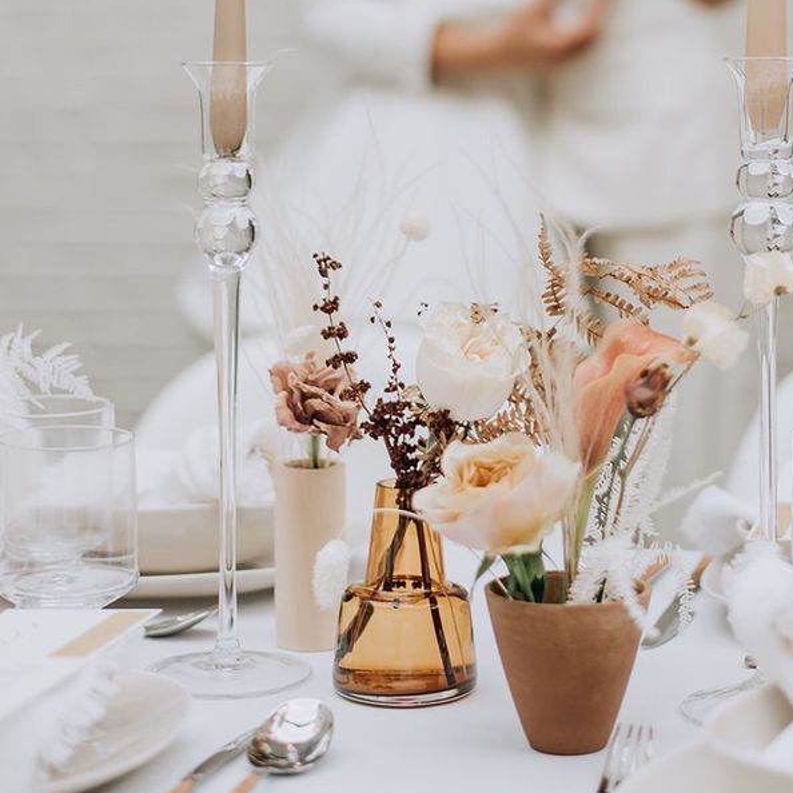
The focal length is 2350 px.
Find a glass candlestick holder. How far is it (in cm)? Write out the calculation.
Position in the image: (760, 238)
Endpoints: (738, 692), (770, 56)
Span in the image = √((770 - 738)² + (692 - 56)²) = 637 px
Actual span ≈ 35.7 cm
Distance from the camera = focal length · actual span / span in the image = 2350 · 35.7 / 637 = 131.7 cm
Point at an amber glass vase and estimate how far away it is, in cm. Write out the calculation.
Position in the image: (403, 617)
Endpoints: (393, 481), (409, 705)
Span in the image = √((409 - 393)² + (705 - 481)²) = 225 px
Actual span ≈ 12.8 cm
Distance from the camera = focal length · actual span / span in the image = 2350 · 12.8 / 225 = 133.7 cm
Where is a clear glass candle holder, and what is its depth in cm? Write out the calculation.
Position in the image: (224, 275)
Endpoints: (224, 62), (230, 697)
Span in the image = √((230 - 224)² + (697 - 62)²) = 635 px
Actual span ≈ 36.9 cm
Distance from the camera = focal length · actual span / span in the image = 2350 · 36.9 / 635 = 136.6 cm
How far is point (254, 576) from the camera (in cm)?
152.9
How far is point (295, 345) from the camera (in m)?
1.39
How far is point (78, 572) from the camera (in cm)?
135.8
